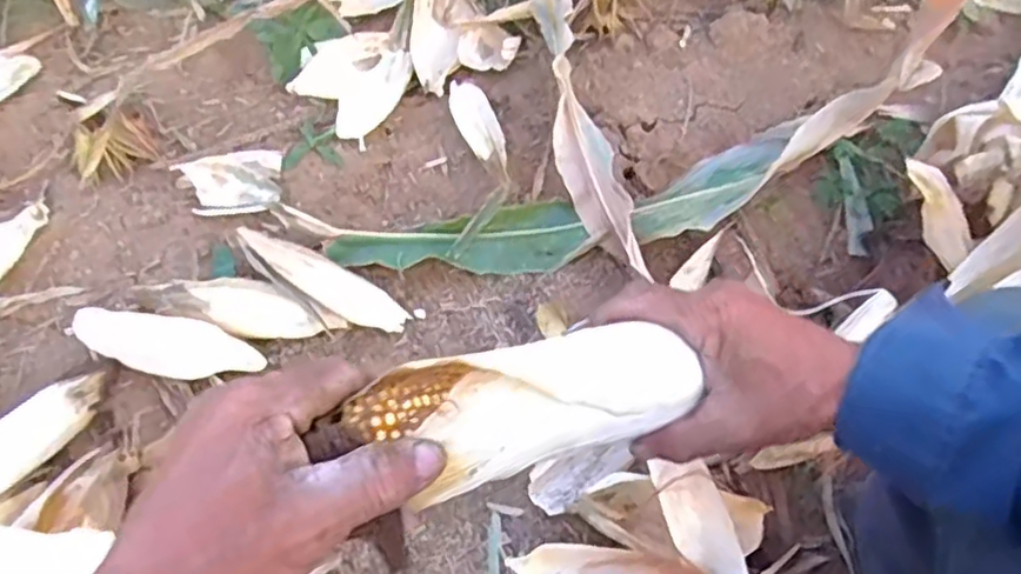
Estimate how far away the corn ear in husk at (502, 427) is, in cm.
35.9
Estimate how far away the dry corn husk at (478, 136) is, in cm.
99.8
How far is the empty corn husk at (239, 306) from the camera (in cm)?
88.0
